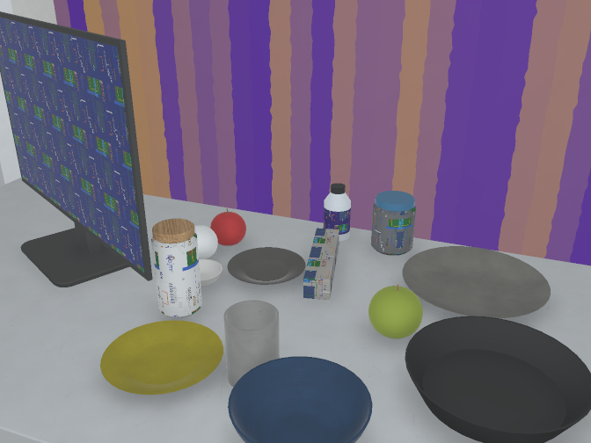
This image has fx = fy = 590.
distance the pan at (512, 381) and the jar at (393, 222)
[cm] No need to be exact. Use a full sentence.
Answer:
The straight-line distance between the pan at (512, 381) and the jar at (393, 222) is 40 centimeters.
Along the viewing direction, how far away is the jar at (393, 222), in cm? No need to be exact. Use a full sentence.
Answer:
Along the camera's viewing axis, the jar at (393, 222) is 113 centimeters out.
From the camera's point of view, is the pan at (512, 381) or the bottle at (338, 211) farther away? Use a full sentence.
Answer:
For the bottle at (338, 211) versus the pan at (512, 381), the deeper object is the bottle.
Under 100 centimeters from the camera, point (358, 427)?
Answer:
yes
